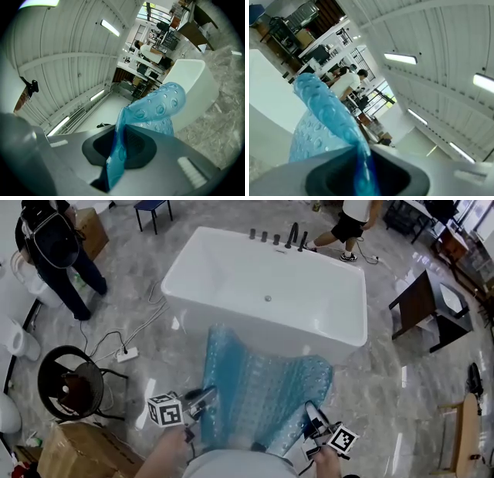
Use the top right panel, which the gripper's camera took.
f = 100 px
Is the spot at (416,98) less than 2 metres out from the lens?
Nope.

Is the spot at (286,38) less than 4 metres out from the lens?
Yep.

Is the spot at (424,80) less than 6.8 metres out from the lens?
Yep.

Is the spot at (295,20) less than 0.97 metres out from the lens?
Nope.

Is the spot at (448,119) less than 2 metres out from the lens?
Nope.

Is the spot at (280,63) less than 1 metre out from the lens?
Nope.

